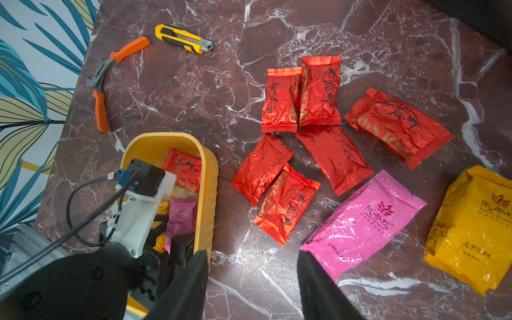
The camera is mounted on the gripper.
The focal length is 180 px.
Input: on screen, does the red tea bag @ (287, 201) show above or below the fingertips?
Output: above
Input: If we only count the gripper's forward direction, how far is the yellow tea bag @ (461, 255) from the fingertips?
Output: 6.0 cm
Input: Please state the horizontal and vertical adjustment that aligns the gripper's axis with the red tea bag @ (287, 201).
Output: 4.7 cm to the right, 7.2 cm down
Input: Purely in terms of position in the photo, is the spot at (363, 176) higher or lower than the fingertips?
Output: higher
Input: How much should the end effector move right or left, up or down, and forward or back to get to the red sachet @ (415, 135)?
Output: 19.1 cm to the right, 1.6 cm up, 13.9 cm forward
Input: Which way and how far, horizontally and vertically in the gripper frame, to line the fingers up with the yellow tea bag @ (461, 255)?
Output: 21.1 cm to the right, 7.6 cm down
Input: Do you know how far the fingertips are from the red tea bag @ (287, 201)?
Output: 15.8 cm
